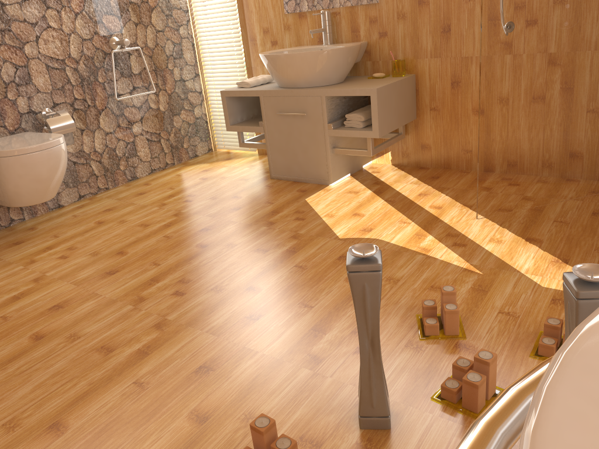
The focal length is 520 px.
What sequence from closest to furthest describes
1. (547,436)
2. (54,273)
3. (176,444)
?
1. (547,436)
2. (176,444)
3. (54,273)

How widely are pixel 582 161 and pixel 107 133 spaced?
9.25 feet

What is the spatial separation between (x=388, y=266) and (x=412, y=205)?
0.69 meters

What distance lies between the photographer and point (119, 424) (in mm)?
1406

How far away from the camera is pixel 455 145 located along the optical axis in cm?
310

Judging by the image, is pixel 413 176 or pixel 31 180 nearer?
pixel 31 180

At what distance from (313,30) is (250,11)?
0.70m

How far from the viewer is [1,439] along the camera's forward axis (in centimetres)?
140

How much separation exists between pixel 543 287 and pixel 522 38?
103 centimetres

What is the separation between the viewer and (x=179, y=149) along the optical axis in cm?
398

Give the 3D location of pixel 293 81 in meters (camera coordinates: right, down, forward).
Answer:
(-0.03, -0.84, 3.05)

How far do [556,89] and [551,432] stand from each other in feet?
7.30

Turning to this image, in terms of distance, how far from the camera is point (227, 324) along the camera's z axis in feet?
5.94

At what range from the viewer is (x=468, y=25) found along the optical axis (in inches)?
111

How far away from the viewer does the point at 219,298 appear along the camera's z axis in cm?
199

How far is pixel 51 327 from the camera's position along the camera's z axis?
6.30ft

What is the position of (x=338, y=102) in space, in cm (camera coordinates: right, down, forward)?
(23, -72, 305)

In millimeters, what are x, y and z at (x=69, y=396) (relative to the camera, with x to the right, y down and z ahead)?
(-681, 510, 1540)

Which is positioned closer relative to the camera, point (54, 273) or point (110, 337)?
point (110, 337)

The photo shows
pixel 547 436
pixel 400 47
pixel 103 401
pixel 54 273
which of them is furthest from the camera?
pixel 400 47

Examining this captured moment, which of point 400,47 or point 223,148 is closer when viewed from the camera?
point 400,47

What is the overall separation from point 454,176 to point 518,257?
1.08 m

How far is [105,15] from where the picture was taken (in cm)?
334
